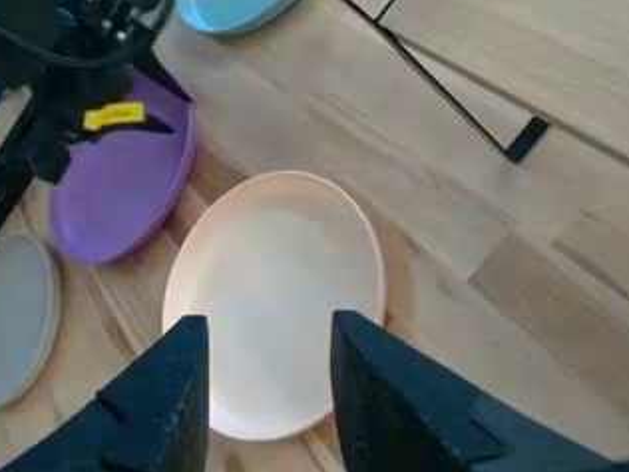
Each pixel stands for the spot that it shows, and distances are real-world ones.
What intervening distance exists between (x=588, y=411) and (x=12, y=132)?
654 mm

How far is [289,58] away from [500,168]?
207 millimetres

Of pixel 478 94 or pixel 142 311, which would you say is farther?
pixel 142 311

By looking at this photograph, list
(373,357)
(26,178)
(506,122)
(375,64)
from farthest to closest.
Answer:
(26,178)
(375,64)
(506,122)
(373,357)

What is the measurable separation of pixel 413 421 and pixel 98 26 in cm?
42.5

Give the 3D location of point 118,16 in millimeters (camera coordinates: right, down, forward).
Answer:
(-138, -154, 436)

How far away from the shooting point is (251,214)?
0.494 m

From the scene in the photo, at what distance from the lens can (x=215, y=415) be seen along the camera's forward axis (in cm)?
44.8

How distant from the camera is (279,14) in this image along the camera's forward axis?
1.797ft

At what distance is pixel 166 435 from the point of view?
63 millimetres

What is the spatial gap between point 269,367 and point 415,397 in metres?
0.379

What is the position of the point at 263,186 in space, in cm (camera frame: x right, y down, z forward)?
(-3.9, -3.7, 48.1)

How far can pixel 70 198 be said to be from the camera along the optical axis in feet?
2.044

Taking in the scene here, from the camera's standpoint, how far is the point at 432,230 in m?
0.414

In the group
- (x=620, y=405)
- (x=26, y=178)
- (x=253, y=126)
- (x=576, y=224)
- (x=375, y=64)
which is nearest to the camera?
(x=620, y=405)

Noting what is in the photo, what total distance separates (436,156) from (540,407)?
0.161m

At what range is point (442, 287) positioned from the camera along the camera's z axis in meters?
0.400

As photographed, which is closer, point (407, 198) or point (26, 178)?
point (407, 198)

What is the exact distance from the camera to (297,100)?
508mm

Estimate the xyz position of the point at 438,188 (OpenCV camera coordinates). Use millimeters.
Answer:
(75, -30, 421)

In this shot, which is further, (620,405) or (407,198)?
(407,198)

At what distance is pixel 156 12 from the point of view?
0.452 m

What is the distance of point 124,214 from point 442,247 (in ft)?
1.012
